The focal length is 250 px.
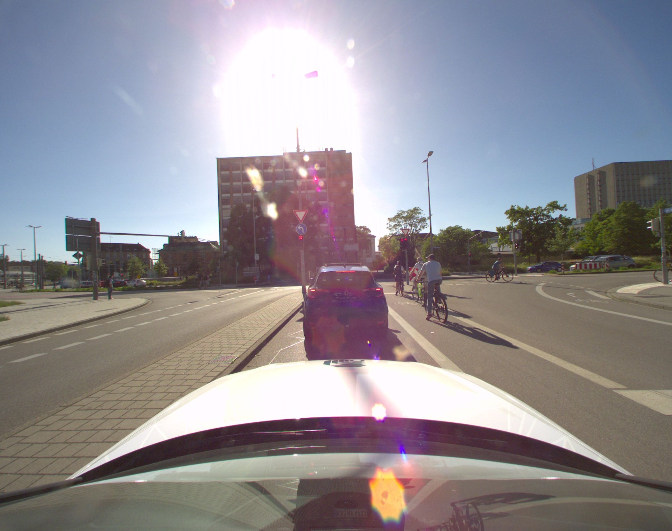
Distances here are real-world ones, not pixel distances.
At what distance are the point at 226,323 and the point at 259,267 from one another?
52252mm

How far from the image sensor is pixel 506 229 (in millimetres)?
47854

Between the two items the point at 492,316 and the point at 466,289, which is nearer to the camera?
the point at 492,316

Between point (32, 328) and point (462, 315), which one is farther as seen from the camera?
point (32, 328)

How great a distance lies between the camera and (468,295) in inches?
455

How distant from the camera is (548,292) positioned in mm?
11847

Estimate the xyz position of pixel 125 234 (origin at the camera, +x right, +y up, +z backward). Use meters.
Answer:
(-18.36, 2.52, -21.49)

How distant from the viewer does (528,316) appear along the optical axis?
7.07m

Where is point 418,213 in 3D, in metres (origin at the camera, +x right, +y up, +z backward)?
(20.95, 13.38, -67.99)

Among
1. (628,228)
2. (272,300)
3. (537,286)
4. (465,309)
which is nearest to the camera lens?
(465,309)

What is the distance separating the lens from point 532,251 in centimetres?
4824

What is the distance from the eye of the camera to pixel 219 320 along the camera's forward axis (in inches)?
303

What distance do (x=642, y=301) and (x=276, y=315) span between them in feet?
39.8

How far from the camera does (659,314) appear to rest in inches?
270

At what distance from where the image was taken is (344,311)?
4906 millimetres

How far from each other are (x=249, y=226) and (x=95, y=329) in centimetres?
4488

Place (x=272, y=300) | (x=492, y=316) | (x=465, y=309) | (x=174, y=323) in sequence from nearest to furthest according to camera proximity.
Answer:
(x=492, y=316) → (x=174, y=323) → (x=465, y=309) → (x=272, y=300)

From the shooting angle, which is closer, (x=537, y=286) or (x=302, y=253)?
(x=537, y=286)

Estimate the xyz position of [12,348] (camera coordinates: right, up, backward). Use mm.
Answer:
(-7529, -1916, -5761)

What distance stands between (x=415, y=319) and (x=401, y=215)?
6172 cm

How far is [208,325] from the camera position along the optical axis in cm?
694

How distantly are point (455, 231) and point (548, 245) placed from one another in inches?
511

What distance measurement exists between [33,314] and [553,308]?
72.6ft
